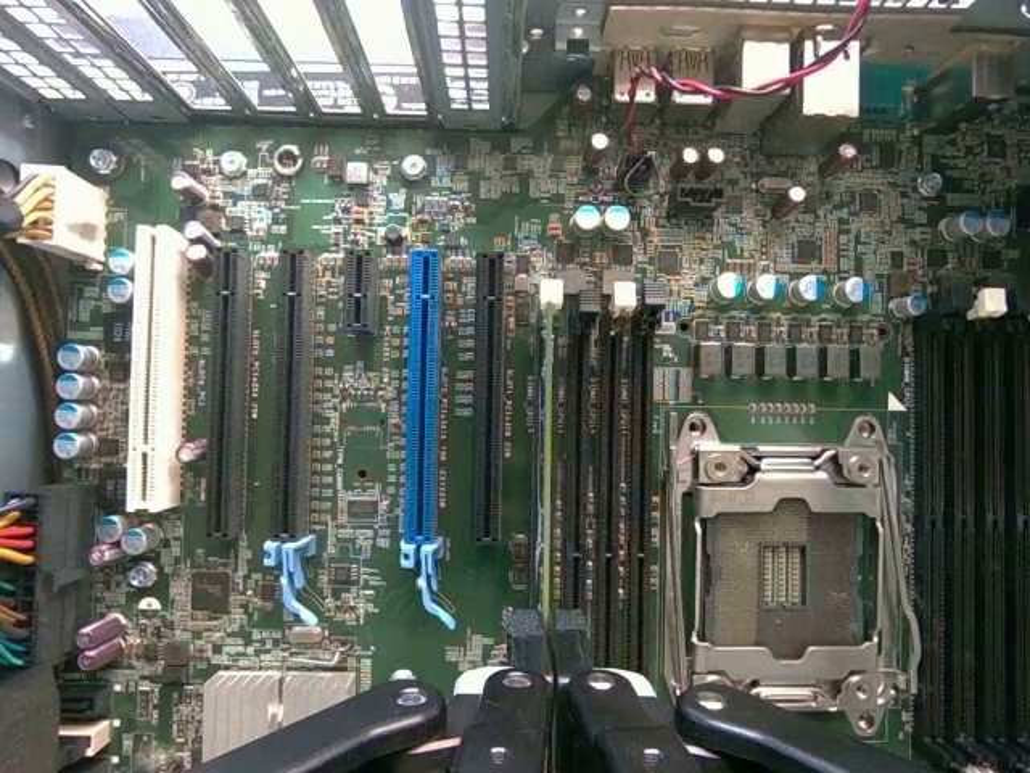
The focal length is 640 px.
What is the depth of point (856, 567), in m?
0.206
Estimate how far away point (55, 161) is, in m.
0.203
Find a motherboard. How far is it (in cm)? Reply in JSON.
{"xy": [438, 385], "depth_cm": 20.3}
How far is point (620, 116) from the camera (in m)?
0.204
